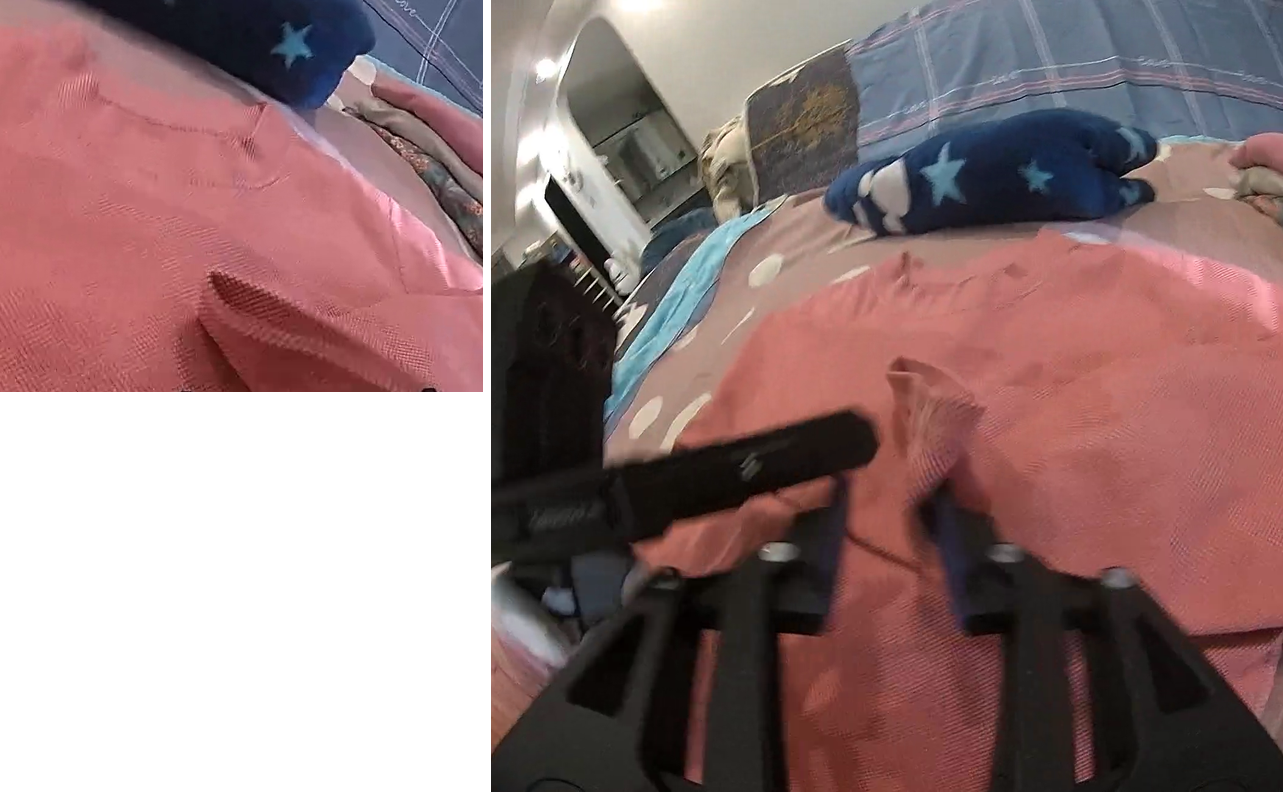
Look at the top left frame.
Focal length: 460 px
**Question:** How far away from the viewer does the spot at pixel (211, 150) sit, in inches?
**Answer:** 9.5

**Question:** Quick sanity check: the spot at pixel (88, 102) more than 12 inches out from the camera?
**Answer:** No

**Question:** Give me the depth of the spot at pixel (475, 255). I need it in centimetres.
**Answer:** 35.9

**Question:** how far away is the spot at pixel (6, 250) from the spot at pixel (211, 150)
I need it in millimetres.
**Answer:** 125

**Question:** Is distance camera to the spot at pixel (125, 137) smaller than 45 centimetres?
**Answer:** Yes

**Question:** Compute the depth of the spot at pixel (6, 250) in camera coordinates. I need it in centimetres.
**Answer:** 14.1

